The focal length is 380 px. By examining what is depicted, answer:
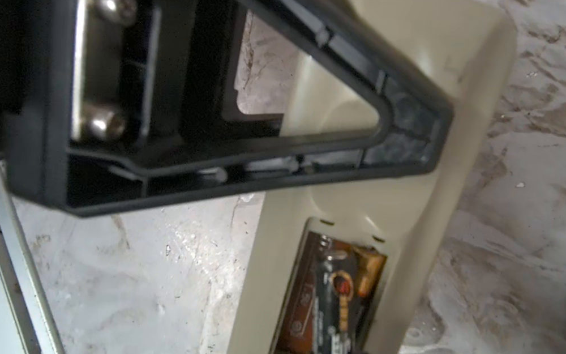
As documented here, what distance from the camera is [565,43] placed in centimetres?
19.1

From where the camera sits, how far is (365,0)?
3.11 inches

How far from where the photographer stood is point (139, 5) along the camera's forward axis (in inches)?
2.99

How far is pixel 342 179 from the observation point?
3.26 inches

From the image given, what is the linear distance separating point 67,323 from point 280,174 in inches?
8.74

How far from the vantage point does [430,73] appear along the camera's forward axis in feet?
0.26

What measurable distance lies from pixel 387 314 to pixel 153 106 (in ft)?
0.24

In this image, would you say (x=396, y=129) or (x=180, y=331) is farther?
(x=180, y=331)

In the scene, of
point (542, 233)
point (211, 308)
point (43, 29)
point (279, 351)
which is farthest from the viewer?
point (211, 308)

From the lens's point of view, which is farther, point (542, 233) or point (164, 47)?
point (542, 233)

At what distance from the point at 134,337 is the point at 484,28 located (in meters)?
0.23

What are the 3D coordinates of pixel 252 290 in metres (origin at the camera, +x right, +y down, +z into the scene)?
(-0.008, 0.029, 0.111)

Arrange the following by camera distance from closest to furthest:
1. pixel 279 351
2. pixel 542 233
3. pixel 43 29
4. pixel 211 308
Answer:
1. pixel 43 29
2. pixel 279 351
3. pixel 542 233
4. pixel 211 308

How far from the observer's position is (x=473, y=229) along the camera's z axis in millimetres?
192

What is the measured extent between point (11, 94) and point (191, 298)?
172 mm

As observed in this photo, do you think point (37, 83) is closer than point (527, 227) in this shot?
Yes

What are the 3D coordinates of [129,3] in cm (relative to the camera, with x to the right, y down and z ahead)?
(-2.8, -3.0, 7.3)

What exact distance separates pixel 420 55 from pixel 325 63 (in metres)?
0.02

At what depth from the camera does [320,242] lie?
100 mm

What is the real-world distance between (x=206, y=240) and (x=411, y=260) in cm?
15.8

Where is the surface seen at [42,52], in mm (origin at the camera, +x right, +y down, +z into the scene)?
(-42, -21, 74)

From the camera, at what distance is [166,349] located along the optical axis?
0.23 meters

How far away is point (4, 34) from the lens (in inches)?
2.82
